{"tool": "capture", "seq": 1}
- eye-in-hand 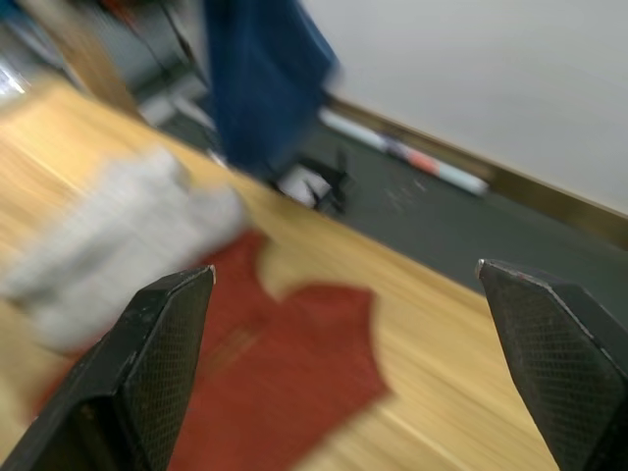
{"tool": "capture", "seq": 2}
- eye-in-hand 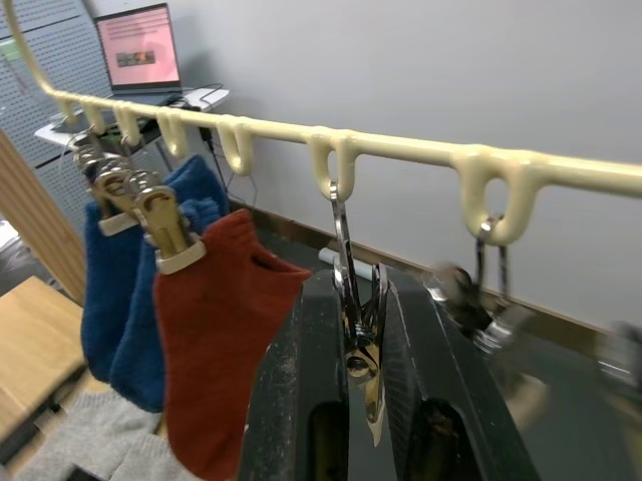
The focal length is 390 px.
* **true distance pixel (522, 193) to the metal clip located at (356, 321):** 4.9 centimetres
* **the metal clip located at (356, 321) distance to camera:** 9.3 centimetres
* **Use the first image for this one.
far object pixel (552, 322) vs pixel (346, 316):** Pixel (346, 316)
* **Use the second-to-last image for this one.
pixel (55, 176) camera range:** 42.8 centimetres
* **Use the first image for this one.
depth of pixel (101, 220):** 35.5 centimetres
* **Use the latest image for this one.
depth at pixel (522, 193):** 9.1 centimetres
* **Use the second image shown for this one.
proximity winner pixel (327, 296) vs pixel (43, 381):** Pixel (327, 296)
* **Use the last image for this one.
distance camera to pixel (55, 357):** 41.3 centimetres
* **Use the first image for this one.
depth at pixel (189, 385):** 8.5 centimetres
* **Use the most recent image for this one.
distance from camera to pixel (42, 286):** 51.4 centimetres
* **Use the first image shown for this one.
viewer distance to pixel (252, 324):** 28.9 centimetres
